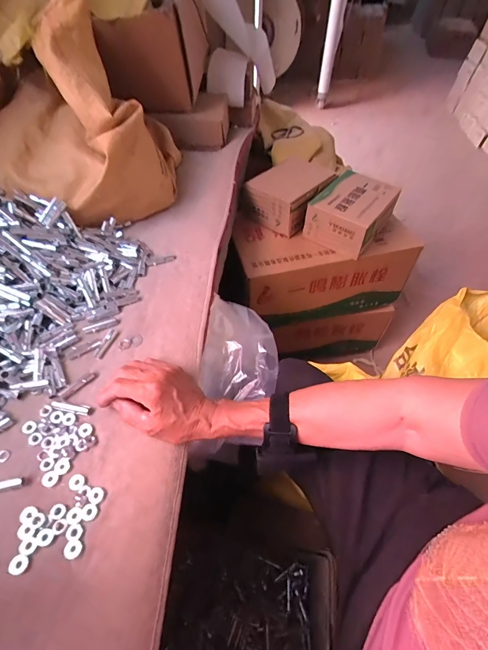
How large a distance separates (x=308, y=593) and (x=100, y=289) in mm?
639

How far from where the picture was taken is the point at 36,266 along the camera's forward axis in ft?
1.482

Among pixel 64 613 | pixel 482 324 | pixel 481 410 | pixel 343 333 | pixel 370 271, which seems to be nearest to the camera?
pixel 481 410

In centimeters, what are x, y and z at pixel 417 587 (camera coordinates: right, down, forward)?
(14.1, 21.4, 25.9)

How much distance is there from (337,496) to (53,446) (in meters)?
0.343

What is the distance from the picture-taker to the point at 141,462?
0.351 metres

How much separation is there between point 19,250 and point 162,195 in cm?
24.9

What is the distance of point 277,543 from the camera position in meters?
0.597

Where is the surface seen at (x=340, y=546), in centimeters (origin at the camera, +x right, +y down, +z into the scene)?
(11.9, 27.2, 39.2)

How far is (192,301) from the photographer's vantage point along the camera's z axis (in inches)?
18.93

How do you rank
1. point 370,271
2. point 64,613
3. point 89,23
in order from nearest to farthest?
1. point 64,613
2. point 89,23
3. point 370,271

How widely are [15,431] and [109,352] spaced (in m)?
0.131

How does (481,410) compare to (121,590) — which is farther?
(121,590)

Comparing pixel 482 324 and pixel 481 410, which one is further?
pixel 482 324

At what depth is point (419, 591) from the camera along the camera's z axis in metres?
0.255

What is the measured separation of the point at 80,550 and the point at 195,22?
851 mm

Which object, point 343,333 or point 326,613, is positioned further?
point 343,333

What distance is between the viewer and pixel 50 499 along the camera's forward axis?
0.329m

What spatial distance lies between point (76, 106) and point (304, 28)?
6.148 feet

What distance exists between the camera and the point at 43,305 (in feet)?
1.442

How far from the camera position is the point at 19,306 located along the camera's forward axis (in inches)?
17.11

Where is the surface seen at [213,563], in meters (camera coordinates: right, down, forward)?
(-0.058, 0.458, 0.618)

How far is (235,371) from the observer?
1.550 feet
